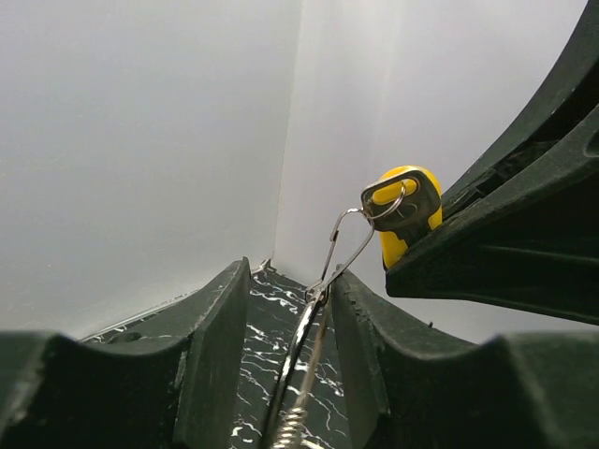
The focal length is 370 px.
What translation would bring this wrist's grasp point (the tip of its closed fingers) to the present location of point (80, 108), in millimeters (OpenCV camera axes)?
(-312, -194, 388)

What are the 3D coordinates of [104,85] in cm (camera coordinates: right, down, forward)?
(-28.7, -21.5, 55.3)

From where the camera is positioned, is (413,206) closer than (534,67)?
Yes

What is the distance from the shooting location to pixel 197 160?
72.5cm

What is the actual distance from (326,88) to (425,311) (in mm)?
515

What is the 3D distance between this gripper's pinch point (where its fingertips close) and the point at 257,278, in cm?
73.4

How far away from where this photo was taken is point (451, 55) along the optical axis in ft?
2.05

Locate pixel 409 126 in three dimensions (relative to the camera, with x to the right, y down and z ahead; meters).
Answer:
(0.222, -0.191, 0.696)

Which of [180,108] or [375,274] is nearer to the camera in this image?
[180,108]

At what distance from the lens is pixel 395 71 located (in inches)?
27.22

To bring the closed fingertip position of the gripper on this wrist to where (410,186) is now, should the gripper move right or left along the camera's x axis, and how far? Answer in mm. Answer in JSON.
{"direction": "right", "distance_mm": 38}

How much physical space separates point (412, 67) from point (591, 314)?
26.13 inches

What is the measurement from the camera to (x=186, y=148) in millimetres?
698

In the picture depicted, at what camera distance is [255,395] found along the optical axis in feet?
1.70

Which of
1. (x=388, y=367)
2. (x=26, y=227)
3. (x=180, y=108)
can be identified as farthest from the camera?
(x=180, y=108)

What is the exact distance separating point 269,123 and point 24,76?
1.545 ft

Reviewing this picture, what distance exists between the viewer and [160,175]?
0.67 metres

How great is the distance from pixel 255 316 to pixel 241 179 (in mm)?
308

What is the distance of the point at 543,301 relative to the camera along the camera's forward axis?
4.33 inches

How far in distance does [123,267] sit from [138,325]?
10.5cm

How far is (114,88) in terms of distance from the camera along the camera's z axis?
1.854 ft

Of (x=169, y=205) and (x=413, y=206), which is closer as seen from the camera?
(x=413, y=206)

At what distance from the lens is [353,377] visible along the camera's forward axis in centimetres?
9.3

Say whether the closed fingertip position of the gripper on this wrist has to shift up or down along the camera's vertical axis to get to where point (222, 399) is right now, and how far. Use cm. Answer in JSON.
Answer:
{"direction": "down", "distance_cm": 2.5}

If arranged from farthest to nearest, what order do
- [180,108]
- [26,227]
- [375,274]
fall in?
1. [375,274]
2. [180,108]
3. [26,227]

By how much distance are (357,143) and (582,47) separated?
2.201 ft

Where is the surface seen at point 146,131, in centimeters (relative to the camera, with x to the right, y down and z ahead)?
(-25.1, -16.4, 62.7)
